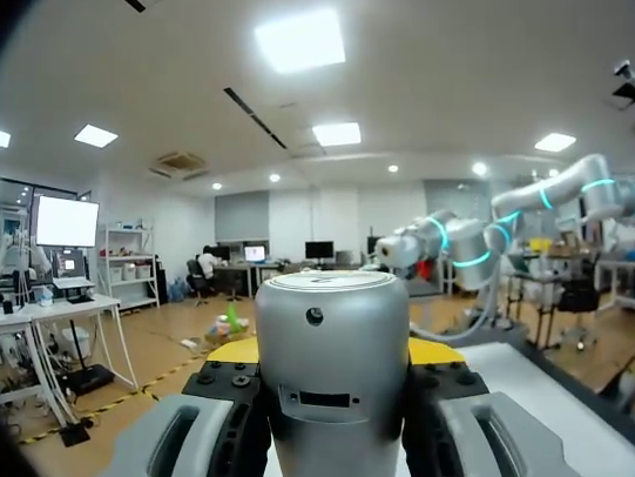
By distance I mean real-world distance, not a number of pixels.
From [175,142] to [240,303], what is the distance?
10.143 feet

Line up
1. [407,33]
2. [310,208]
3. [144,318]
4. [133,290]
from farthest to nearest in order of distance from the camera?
[310,208] → [133,290] → [144,318] → [407,33]

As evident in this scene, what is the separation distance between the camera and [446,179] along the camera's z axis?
4.77m

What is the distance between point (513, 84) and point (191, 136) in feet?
12.99

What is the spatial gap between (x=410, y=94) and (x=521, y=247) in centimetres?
421.2

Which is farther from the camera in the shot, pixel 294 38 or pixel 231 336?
pixel 231 336

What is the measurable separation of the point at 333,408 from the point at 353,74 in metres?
2.49

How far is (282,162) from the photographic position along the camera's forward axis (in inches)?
163.62

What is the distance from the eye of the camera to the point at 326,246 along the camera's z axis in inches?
201.80

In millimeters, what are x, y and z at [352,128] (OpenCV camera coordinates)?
(449, -1463, 3066)

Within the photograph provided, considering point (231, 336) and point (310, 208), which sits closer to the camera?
point (231, 336)

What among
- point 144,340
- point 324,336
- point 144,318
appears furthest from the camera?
point 144,318

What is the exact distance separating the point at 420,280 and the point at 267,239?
3774mm

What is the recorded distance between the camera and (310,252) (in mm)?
5097

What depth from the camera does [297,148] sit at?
368.9cm

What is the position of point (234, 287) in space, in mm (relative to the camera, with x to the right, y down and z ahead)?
(-1865, 1082, 5265)

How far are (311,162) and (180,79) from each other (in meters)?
2.70

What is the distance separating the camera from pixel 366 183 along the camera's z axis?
5125mm

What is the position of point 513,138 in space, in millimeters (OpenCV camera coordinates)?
(2968, -1547, 2703)

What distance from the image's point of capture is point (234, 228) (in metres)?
5.33

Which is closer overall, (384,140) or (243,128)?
(243,128)

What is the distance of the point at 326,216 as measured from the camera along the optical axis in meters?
5.20

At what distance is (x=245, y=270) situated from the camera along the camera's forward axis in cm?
530.2
